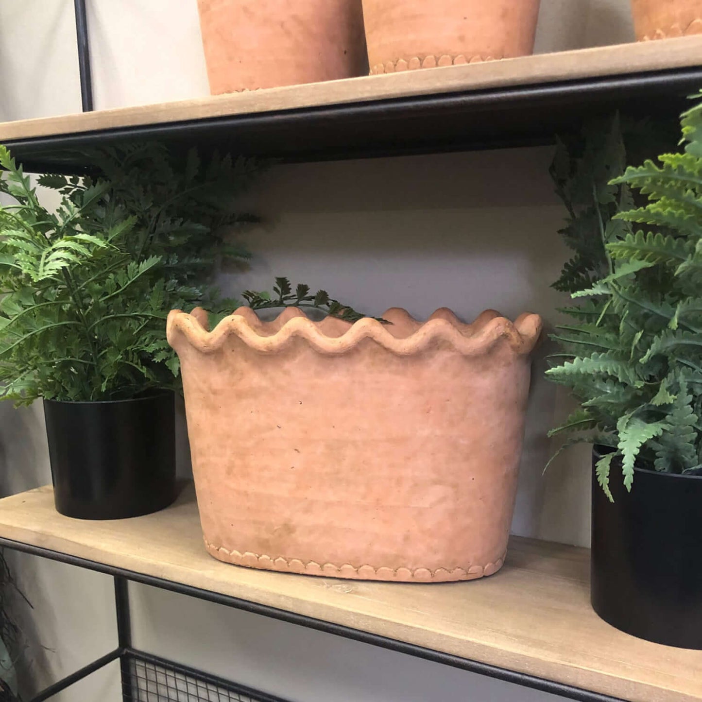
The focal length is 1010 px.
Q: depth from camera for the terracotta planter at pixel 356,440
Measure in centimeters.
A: 83
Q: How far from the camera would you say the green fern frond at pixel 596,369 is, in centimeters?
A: 72
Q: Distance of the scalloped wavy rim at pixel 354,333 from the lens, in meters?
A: 0.81
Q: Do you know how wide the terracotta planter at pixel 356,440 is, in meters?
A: 0.27
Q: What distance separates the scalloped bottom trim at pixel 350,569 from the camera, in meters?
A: 0.84
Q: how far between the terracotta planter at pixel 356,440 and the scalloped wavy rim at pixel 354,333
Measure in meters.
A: 0.09
